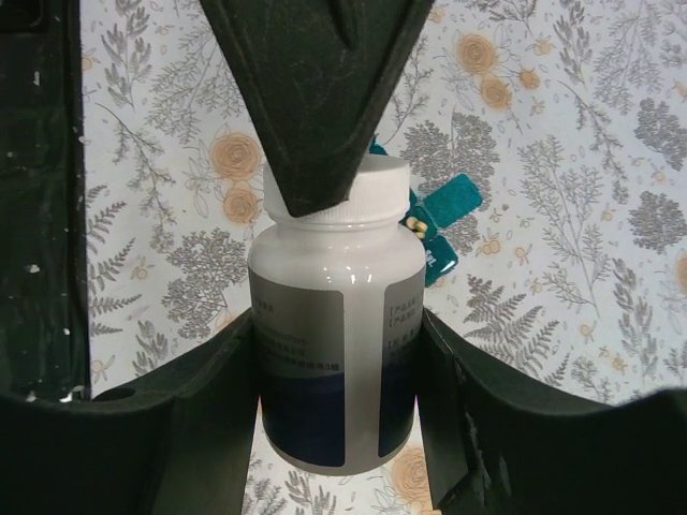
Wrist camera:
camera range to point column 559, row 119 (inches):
15.2
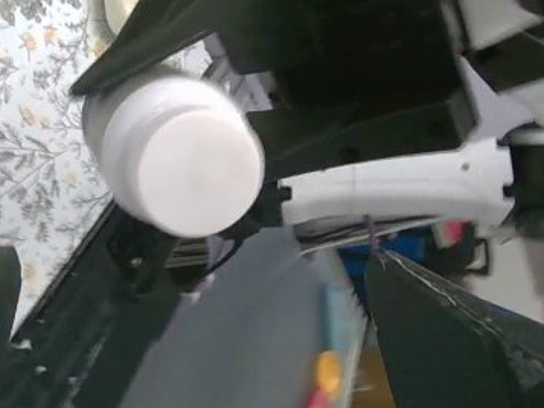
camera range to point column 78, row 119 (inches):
20.9
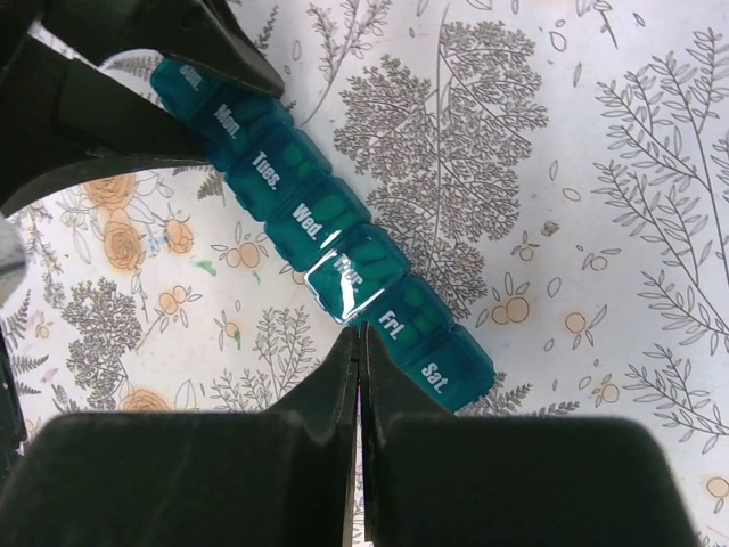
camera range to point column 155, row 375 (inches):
10.3
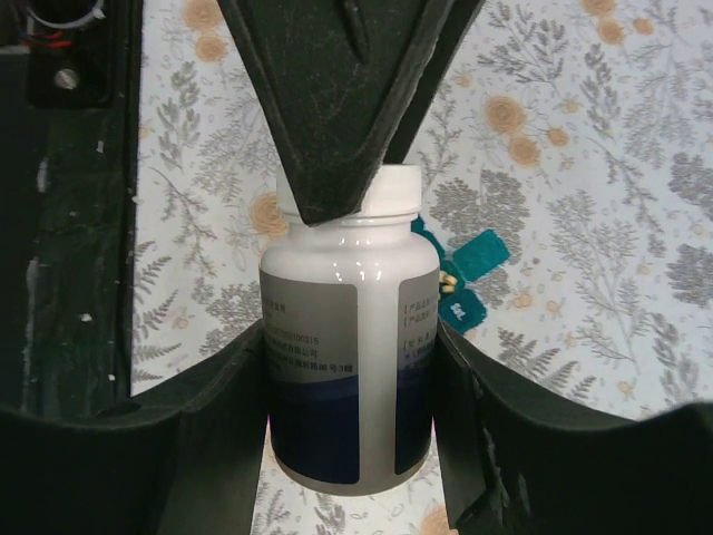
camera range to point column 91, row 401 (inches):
13.1
